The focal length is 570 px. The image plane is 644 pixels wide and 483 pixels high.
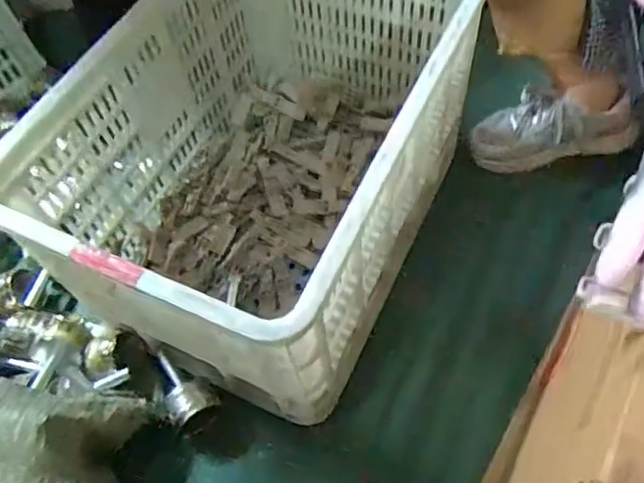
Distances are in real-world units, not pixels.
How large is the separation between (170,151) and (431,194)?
1.235 ft

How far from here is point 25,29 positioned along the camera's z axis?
993mm

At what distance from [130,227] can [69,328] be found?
5.97 inches

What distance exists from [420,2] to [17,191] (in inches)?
21.26

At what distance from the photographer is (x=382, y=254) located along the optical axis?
69.0 centimetres

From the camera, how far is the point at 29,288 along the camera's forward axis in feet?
2.639

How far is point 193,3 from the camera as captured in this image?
744 millimetres

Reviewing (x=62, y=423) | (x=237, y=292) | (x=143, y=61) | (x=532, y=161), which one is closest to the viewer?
(x=62, y=423)

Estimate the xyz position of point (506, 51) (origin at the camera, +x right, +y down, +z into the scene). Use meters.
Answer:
(0.256, -0.261, 0.779)

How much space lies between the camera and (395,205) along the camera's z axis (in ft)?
2.188

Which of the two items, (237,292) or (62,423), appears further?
(237,292)

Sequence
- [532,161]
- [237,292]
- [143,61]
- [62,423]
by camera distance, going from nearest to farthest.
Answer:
[62,423], [143,61], [237,292], [532,161]

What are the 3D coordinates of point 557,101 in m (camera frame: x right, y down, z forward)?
(0.341, -0.202, 0.811)

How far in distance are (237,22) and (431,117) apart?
0.352 meters

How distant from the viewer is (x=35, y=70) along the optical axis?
103.9cm

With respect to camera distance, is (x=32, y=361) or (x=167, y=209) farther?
(x=167, y=209)

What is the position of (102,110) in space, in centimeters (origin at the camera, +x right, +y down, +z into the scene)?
(-25.1, -15.0, 67.2)

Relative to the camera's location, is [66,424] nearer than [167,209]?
Yes

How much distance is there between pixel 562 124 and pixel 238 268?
1.674 ft

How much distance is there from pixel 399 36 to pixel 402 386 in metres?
0.493

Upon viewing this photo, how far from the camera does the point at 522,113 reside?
0.854 meters

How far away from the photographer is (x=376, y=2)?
80.4cm

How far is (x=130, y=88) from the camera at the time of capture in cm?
69.5
